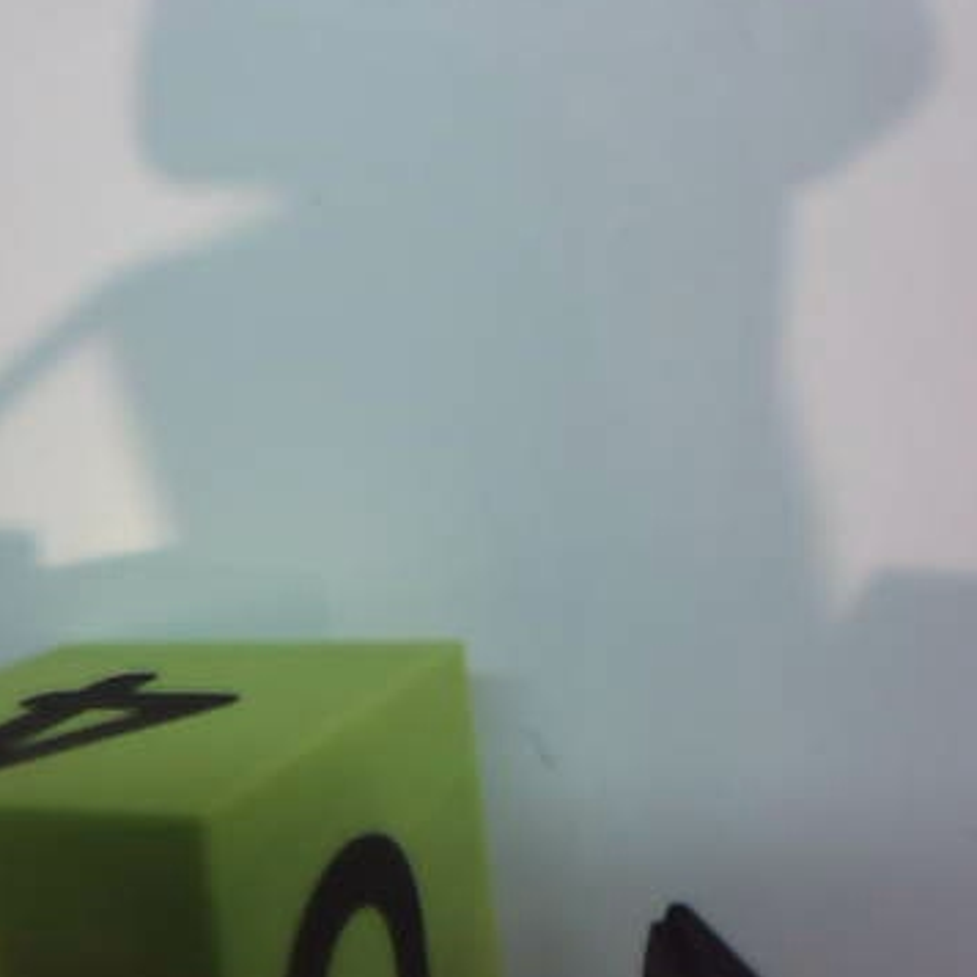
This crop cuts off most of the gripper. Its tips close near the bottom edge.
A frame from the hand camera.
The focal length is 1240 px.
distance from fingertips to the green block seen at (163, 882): 1.4cm
